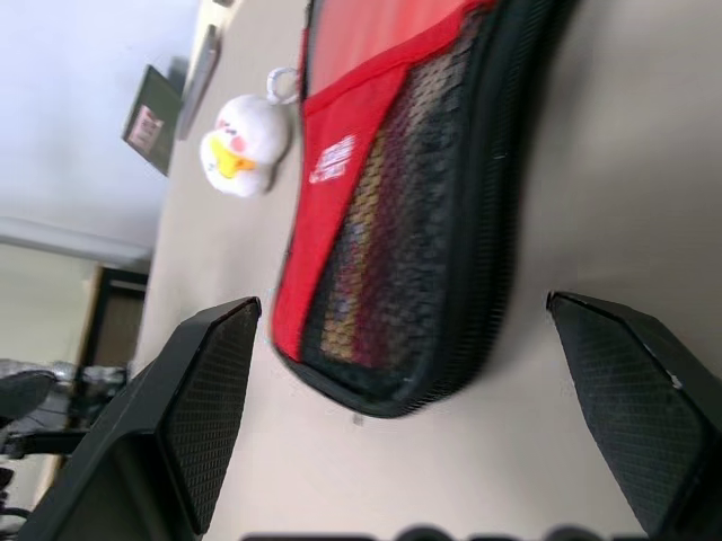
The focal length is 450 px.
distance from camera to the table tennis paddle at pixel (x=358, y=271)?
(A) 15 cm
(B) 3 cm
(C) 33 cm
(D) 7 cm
(A)
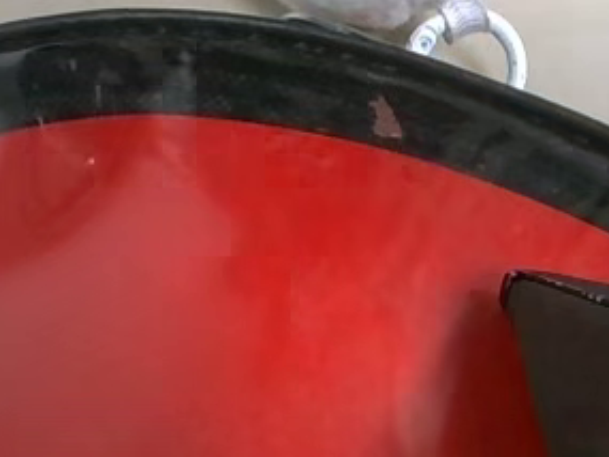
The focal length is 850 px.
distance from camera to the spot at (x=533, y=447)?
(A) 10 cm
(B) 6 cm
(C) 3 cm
(A)
